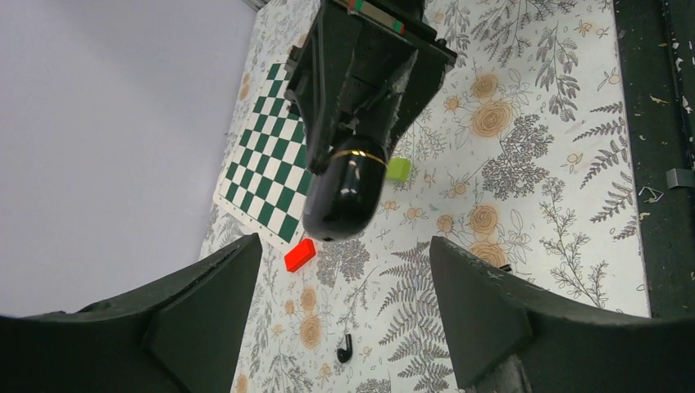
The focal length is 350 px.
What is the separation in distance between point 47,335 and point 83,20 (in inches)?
31.05

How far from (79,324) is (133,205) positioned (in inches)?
27.28

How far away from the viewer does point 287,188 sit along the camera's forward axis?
0.571m

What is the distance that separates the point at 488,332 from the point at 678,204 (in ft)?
0.812

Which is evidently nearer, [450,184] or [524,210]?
[524,210]

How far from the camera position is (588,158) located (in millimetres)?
287

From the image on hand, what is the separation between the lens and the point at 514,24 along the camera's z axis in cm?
37.1

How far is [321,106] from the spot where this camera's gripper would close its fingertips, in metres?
0.064

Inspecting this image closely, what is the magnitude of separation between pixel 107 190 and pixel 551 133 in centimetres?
67.9

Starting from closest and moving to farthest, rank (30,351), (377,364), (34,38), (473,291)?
1. (30,351)
2. (473,291)
3. (377,364)
4. (34,38)

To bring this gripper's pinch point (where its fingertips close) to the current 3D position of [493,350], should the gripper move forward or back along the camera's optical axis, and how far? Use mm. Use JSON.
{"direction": "back", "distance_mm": 63}

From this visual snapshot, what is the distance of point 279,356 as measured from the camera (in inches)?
18.48

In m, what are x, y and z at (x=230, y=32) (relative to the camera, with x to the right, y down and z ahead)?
(-0.285, -0.404, 0.841)

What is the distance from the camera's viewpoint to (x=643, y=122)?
27.1 cm

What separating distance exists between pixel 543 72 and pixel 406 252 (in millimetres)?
223

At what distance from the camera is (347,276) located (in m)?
0.429

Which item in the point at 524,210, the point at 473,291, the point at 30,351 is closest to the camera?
the point at 30,351

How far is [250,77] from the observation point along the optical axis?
802mm

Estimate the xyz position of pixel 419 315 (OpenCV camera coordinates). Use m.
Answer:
(0.070, 0.115, 0.350)

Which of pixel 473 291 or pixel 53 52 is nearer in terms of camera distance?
pixel 473 291

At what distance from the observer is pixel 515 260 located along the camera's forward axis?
0.994 feet

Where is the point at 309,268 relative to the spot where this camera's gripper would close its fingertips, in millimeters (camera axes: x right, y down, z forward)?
(-52, 75, 330)

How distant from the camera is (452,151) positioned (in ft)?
1.241

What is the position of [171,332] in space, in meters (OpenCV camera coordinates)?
(-0.039, 0.029, 0.076)

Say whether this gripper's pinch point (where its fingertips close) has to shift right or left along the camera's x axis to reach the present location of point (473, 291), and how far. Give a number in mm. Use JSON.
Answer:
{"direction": "right", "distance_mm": 38}

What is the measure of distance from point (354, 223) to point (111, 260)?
0.635m
